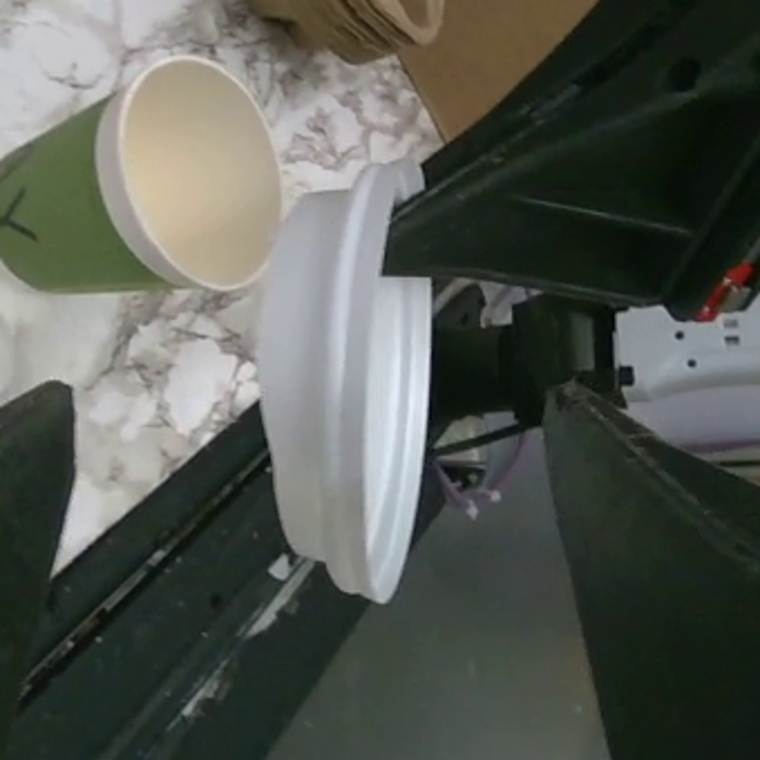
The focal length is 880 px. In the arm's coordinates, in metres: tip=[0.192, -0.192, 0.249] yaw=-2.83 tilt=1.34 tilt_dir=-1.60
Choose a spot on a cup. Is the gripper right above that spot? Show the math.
Cup: pixel (148, 193)
Going straight down, the gripper lands at: (278, 402)
Offset right in the picture ≈ 0.081 m (measured in the arm's xy plane; from this camera angle, the point appears left of the landing spot)
Offset up in the picture ≈ 0.099 m
Picture right, in the arm's axes = (cos(yaw), sin(yaw)) = (cos(-2.83), sin(-2.83)) = (-0.952, -0.307)
Picture up, in the arm's axes = (-sin(yaw), cos(yaw)) = (0.307, -0.952)
Move = offset right × picture right + offset up × picture up = 0.081 × (-0.952, -0.307) + 0.099 × (0.307, -0.952) = (-0.047, -0.119) m
Goal = tip + move = (0.192, -0.192) + (-0.047, -0.119) = (0.145, -0.311) m
Length of the move = √((-0.047)² + (-0.119)²) = 0.128 m
Lined up (within 0.02 m)? 0.128 ≥ 0.02, so no
